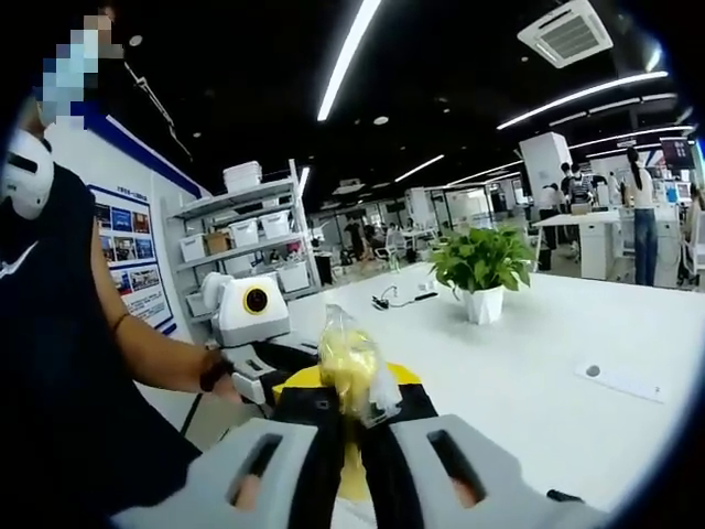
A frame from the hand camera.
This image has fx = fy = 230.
Find the depth of pixel <301, 159>. (Unit: metres)
Answer:
3.90 m
What's nearer the camera in this picture, pixel <292, 289> or pixel <382, 339>?
Answer:
pixel <382, 339>
Which is the more distant of pixel <386, 234> and pixel <292, 237>?
Answer:
pixel <386, 234>
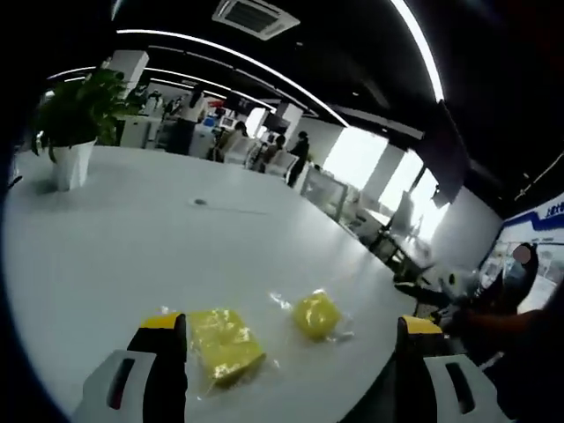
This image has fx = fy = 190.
Find the depth of pixel <152, 277>. (Unit: metres)
Answer:
0.21 m
What's nearer the camera in this picture, pixel <357, 157> or pixel <325, 72>?
Answer:
pixel <325, 72>
Which is the more distant of pixel <218, 370> and pixel <284, 124>?
Answer:
pixel <284, 124>
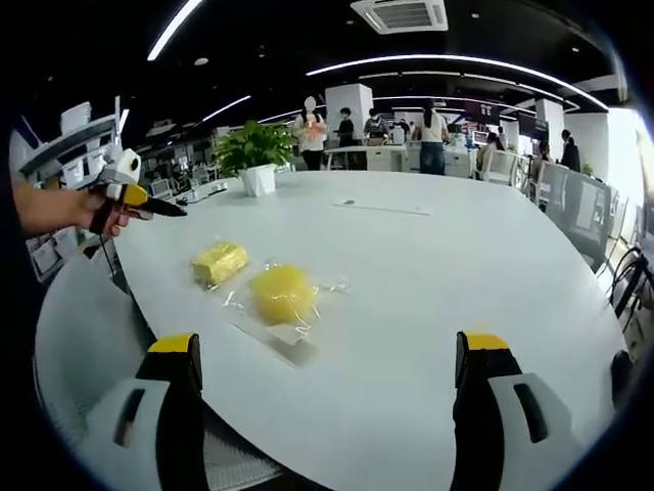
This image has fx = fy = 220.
Find the depth of pixel <344, 177>. (Unit: metres)
Answer:
1.07 m
What's nearer the camera in this picture, pixel <431, 383> or pixel <430, 131>?
Answer:
pixel <431, 383>
Which is the more distant of pixel <232, 409> and pixel <153, 307>?
Answer:
pixel <153, 307>
